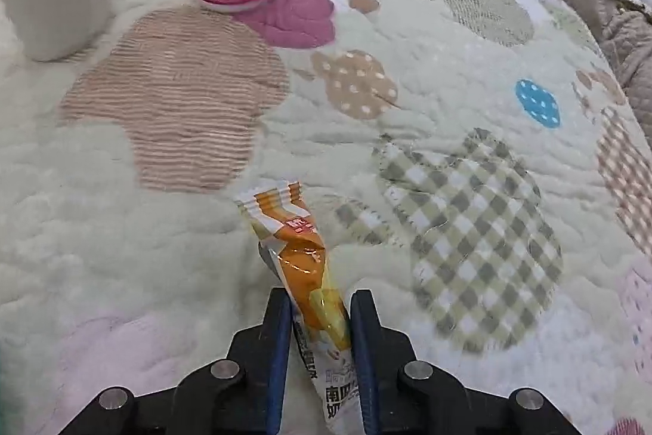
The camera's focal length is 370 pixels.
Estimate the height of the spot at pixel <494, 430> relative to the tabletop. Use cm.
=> 6.9
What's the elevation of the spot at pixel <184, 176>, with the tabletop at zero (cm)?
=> 0.0
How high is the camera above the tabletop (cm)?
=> 13.8
